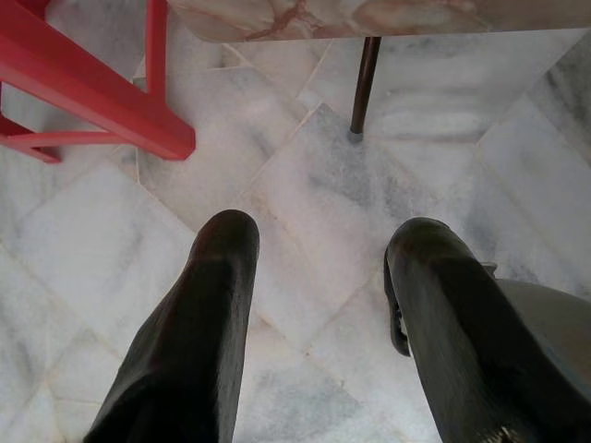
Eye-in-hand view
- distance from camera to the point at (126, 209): 705mm
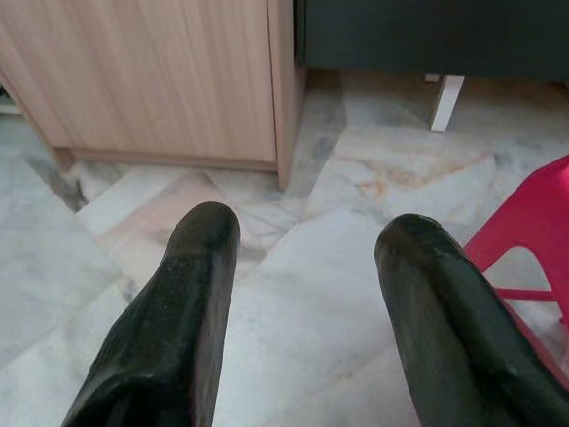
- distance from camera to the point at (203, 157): 844mm
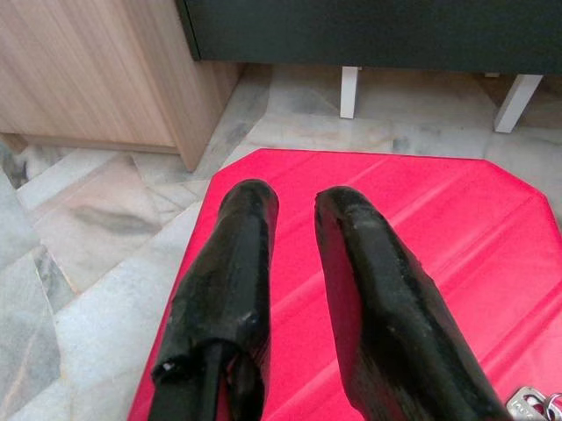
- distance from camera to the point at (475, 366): 57mm
